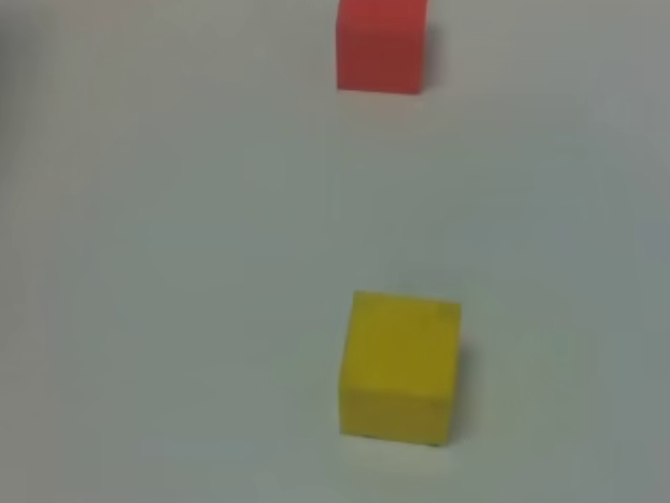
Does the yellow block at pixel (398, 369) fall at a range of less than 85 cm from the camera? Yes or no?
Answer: yes
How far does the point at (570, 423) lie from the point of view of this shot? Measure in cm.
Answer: 38.4
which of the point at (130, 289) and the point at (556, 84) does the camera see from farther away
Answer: point at (556, 84)
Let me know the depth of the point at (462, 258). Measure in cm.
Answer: 43.5
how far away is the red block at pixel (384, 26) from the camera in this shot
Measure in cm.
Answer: 47.1
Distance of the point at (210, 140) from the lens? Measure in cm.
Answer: 48.4
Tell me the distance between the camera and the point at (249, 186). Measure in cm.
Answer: 46.5
